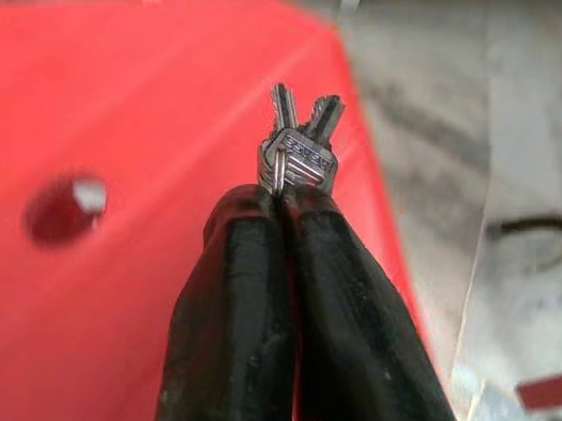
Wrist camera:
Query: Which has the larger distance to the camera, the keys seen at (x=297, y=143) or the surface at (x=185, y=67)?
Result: the surface at (x=185, y=67)
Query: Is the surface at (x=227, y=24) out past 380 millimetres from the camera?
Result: no
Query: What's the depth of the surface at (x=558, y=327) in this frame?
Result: 625 millimetres
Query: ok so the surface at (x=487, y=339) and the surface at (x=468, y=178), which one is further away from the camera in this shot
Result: the surface at (x=468, y=178)
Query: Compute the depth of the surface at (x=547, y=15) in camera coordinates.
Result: 918 millimetres
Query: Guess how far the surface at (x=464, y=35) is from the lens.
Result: 871 millimetres
